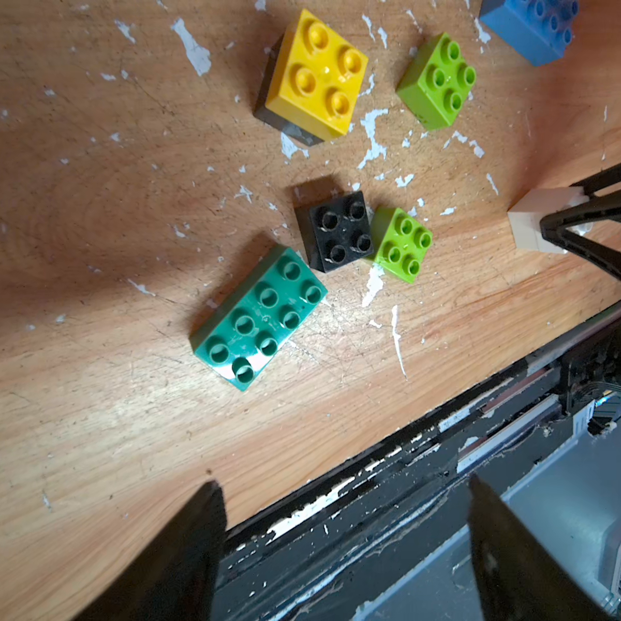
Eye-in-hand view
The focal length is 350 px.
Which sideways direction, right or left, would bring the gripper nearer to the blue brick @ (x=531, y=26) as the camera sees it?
right
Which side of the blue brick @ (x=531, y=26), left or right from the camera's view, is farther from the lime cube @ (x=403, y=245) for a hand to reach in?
right
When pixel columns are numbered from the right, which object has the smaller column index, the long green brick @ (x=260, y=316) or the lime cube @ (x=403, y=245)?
the lime cube
